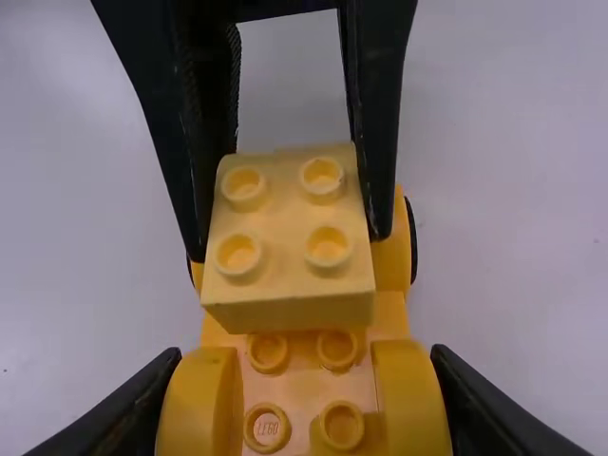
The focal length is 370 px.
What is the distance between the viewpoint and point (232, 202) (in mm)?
80

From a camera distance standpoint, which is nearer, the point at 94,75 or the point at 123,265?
the point at 123,265

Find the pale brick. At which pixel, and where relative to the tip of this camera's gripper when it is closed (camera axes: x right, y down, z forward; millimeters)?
[290, 242], offset (-4, -33, -18)

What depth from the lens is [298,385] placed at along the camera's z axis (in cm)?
8.4

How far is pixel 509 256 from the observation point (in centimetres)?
12.1

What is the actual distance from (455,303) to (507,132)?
3.03 inches

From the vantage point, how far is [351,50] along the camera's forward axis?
6.9 centimetres

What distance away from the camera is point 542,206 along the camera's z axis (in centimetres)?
12.9

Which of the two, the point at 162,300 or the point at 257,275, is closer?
the point at 257,275

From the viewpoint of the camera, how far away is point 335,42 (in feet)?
0.60

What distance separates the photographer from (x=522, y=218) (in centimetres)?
12.7

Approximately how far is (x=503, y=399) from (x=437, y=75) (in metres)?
0.14

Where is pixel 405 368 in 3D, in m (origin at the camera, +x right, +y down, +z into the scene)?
(0.021, 0.028, 0.077)

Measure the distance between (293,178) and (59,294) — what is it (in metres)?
0.10

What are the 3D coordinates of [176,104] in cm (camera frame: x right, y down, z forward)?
(-2.4, -2.4, 7.0)

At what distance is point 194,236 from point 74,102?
0.15 metres

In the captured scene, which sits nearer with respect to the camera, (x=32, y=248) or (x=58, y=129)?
(x=32, y=248)

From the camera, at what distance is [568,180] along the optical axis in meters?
0.13
